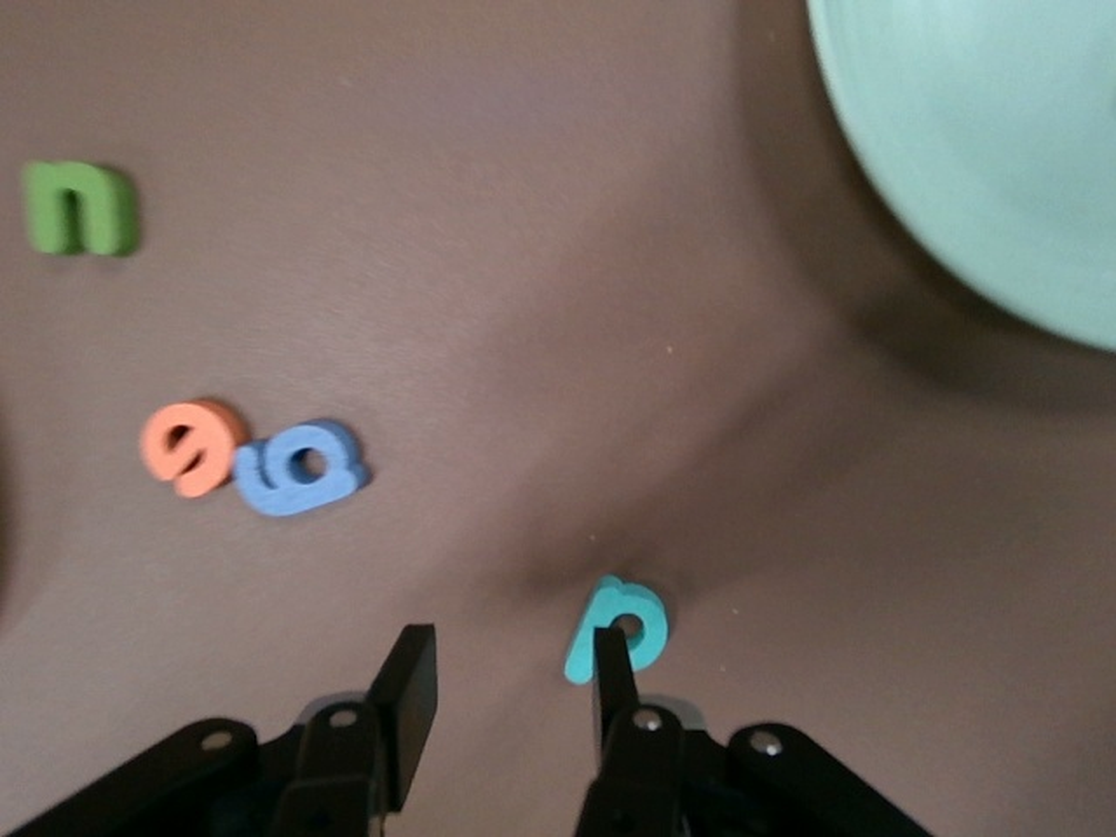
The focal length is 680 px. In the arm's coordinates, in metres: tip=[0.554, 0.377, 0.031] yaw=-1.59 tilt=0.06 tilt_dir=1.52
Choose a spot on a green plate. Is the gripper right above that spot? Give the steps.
Green plate: at (973, 105)
Going straight down, the gripper lands at: (533, 605)
Offset right in the picture ~ 0.116 m
Offset up in the picture ~ 0.138 m
Picture right, in the arm's axes = (cos(yaw), sin(yaw)) = (cos(-1.59), sin(-1.59)) = (-0.019, -1.000)
Picture up, in the arm's axes = (-sin(yaw), cos(yaw)) = (1.000, -0.019)
Move = offset right * picture right + offset up * picture up = 0.116 * (-0.019, -1.000) + 0.138 * (1.000, -0.019) = (0.136, -0.119) m
Goal = tip + move = (0.554, 0.377) + (0.136, -0.119) = (0.690, 0.258) m
Length of the move = sqrt(0.136**2 + (-0.119)**2) = 0.181 m
Lined up (within 0.02 m)? 0.181 >= 0.02, so no
